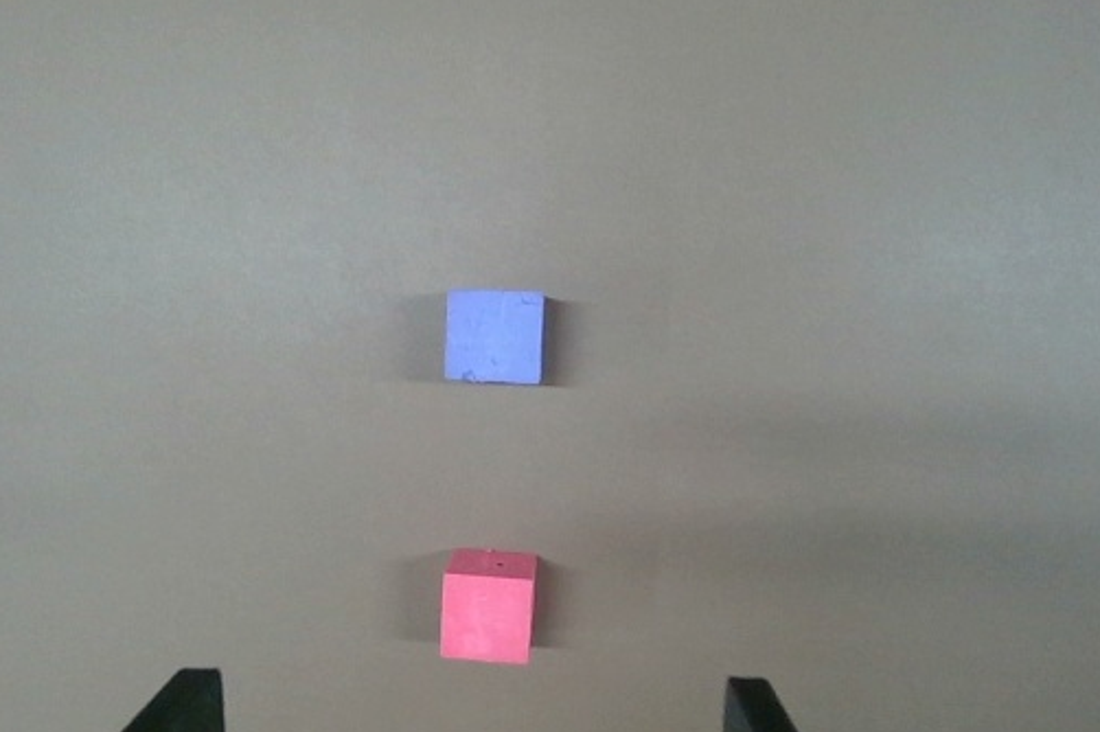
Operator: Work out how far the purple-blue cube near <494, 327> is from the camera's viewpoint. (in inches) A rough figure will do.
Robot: 22 inches
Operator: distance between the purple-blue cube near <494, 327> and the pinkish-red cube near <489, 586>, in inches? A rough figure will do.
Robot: 7 inches
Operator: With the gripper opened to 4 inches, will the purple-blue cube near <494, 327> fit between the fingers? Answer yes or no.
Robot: Yes
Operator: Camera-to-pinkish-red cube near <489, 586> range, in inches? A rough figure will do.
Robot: 22 inches
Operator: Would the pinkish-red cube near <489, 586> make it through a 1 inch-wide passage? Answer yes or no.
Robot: No
